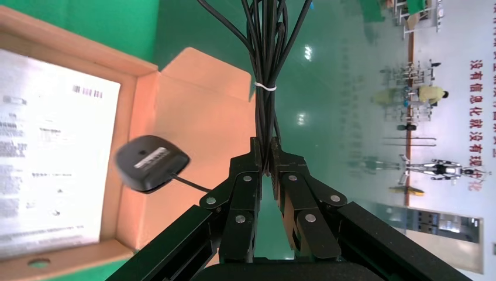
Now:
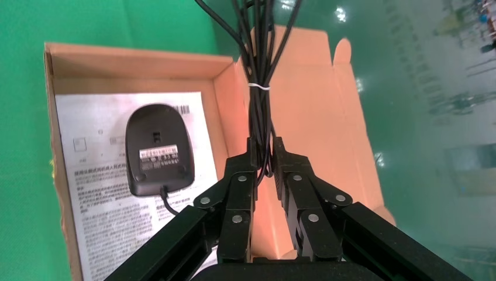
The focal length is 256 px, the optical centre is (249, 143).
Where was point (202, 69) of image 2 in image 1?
[126, 65]
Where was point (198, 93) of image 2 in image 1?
[118, 84]
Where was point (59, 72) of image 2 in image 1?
out of view
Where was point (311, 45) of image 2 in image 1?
[235, 79]
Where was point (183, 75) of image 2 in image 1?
[108, 63]
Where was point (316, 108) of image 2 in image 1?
[220, 132]
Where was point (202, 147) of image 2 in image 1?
[104, 133]
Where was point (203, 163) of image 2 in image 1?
[100, 147]
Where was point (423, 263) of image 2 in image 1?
on the gripper
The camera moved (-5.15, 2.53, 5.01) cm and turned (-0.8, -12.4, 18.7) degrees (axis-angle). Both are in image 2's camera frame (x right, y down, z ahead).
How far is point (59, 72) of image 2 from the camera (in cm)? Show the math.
In image 1: out of view, so can't triangulate
Estimated depth ~ 22.9 cm
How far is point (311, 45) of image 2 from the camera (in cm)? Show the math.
In image 1: (235, 79)
Lens distortion: small
Corrected for the turn = (235, 79) rotated by (0.8, 12.4, -18.7) degrees = (269, 74)
Shift in x = 269 - 311 = -42 px
Pixels from centre = 269 - 249 = 20 px
Depth = (focal length * move right - pixels from centre * move ahead) / shift = (256 * (-5.15) - 20 * 5.01) / (-42) = (-1318.4 - 100.2) / (-42) = -1418.6 / (-42) = 33.8 cm
